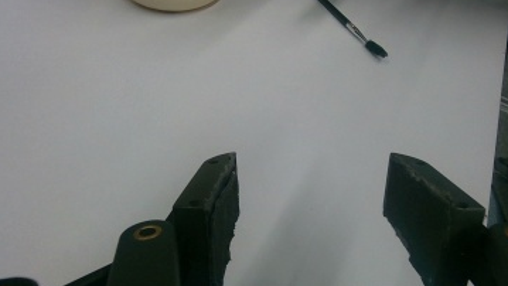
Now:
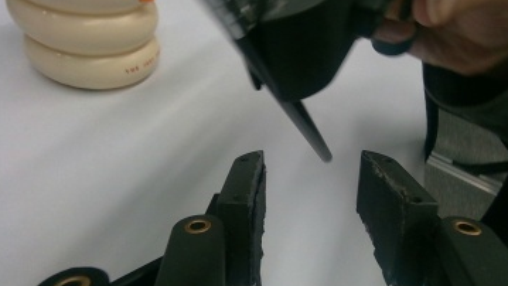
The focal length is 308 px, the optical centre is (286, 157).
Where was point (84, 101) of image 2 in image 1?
[166, 21]
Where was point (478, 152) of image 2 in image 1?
out of view
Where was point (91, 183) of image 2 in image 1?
[180, 85]
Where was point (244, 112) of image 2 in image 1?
[309, 27]
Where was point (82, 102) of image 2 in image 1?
[165, 22]
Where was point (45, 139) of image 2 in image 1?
[140, 52]
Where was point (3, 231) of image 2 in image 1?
[119, 119]
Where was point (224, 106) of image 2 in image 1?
[290, 23]
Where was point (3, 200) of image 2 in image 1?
[116, 97]
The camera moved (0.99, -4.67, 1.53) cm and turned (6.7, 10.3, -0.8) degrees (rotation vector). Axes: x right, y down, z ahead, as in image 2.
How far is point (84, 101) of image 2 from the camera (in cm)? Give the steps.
Same point in image 1: (166, 21)
Lens distortion: small
With the camera's turn undone = (166, 21) rotated by (-6.7, -10.3, 0.8) degrees = (106, 50)
Disparity in y = 50 − 101 = -51 px
Pixels from centre = 50 − 157 = -107 px
Depth = (focal length × move down − pixels from centre × move ahead) / disparity = (308 × (-4.67) − (-107) × 1.53) / (-51) = (-1438.36 − (-163.71)) / (-51) = -1274.65 / (-51) = 25.0 cm
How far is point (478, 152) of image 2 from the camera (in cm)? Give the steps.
Same point in image 1: out of view, so can't triangulate
Estimated depth ≈ 146.6 cm
